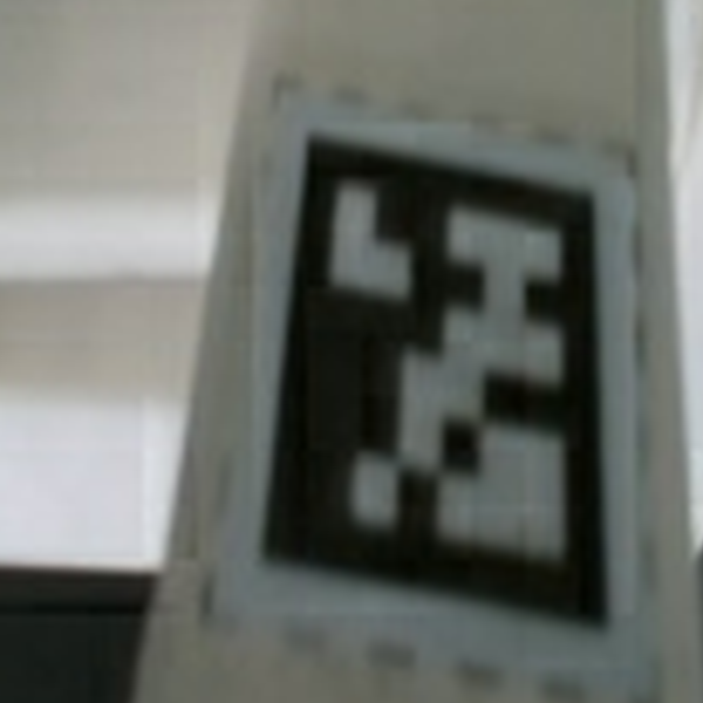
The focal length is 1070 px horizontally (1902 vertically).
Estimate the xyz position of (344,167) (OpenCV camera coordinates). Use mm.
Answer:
(0, -7, 76)

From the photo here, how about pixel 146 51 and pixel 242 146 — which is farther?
pixel 146 51

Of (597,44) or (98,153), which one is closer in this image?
(597,44)

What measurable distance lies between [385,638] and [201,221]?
0.068 m

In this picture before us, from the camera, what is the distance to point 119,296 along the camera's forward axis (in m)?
0.134

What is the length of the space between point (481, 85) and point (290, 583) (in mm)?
28

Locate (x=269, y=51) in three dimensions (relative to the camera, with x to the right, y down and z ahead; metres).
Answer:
(-0.006, -0.013, 0.080)

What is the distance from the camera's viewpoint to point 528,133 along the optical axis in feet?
0.253

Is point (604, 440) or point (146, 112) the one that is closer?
point (604, 440)

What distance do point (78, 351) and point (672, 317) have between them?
0.083m

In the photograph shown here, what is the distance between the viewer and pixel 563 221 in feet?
0.244

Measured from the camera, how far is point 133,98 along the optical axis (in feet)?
0.425

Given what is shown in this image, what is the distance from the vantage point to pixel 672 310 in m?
0.071

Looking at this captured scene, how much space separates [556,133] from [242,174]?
23mm

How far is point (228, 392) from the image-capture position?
6.9 centimetres

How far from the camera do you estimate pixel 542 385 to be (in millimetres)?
69

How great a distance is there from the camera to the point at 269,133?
0.253ft

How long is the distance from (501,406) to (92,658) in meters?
0.158

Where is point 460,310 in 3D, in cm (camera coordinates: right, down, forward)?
(0.7, -0.2, 7.1)

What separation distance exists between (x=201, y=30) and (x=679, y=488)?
8.1 cm

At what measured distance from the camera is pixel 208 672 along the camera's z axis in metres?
0.061
